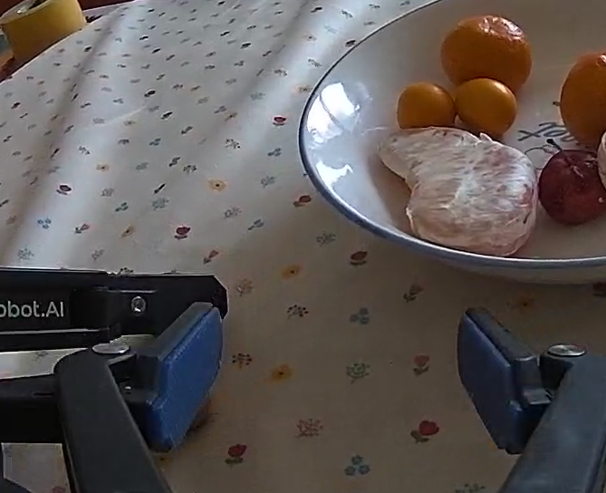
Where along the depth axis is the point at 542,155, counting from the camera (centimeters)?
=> 25.5 cm
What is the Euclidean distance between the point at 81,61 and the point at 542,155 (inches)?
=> 16.1 in
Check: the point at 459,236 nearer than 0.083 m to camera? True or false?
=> false
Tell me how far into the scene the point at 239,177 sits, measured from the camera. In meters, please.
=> 0.317 m
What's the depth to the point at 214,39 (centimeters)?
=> 47.9 cm
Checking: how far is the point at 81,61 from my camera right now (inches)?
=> 20.8 in
